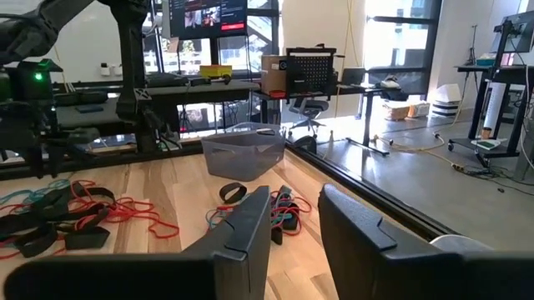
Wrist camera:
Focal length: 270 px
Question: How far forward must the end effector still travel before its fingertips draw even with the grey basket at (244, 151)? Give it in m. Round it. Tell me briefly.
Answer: 0.42 m more.

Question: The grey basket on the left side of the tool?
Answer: yep

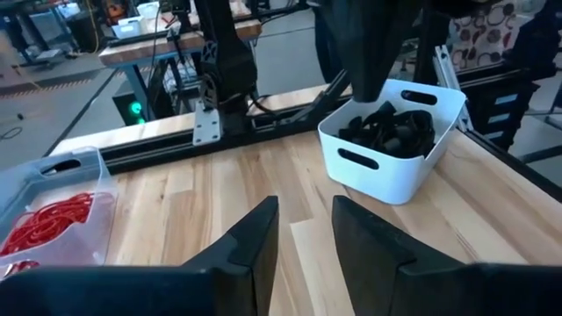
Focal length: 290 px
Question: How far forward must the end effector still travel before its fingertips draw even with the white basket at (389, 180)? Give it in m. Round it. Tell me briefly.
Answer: 0.21 m more.

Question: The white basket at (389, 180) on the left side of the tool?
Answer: nope

